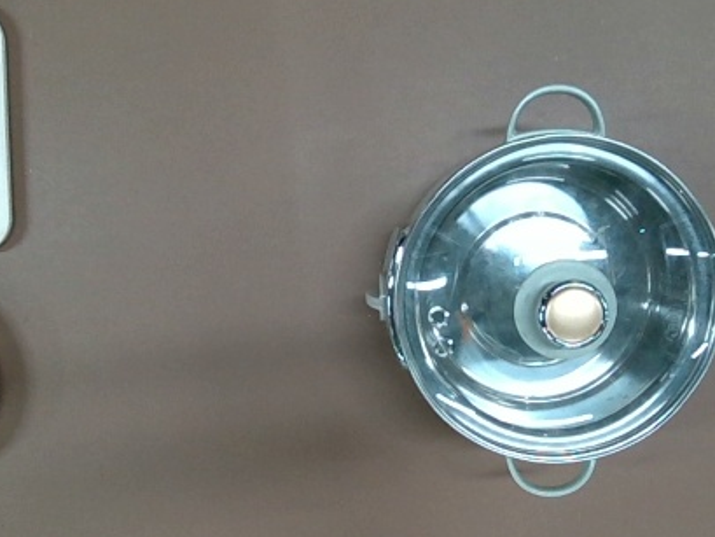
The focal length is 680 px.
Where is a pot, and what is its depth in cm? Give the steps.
Position in the image: (549, 299)
Endpoints: (442, 418), (674, 177)
Apparent span = √((674 − 442)² + (418 − 177)²) = 335 px
Real span ≈ 24.3 cm
Distance = focal length × real span ÷ apparent span = 680 × 24.3 ÷ 335 = 49.3 cm
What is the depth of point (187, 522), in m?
0.666
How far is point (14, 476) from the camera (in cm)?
66.1
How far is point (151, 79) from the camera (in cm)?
59.9
